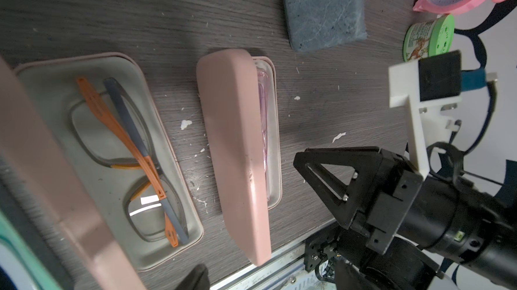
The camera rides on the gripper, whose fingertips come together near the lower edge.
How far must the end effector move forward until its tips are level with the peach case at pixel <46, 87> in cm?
About 6.9 cm
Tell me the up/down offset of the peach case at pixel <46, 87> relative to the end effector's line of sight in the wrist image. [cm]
Up: 7.5 cm
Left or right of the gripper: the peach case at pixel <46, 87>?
Left
